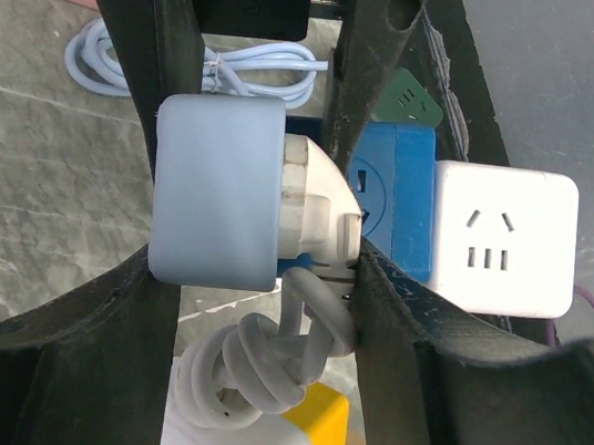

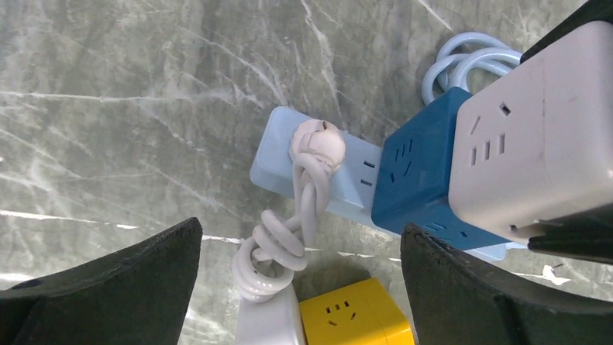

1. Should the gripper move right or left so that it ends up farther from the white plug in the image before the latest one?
left
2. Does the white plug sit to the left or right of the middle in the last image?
right
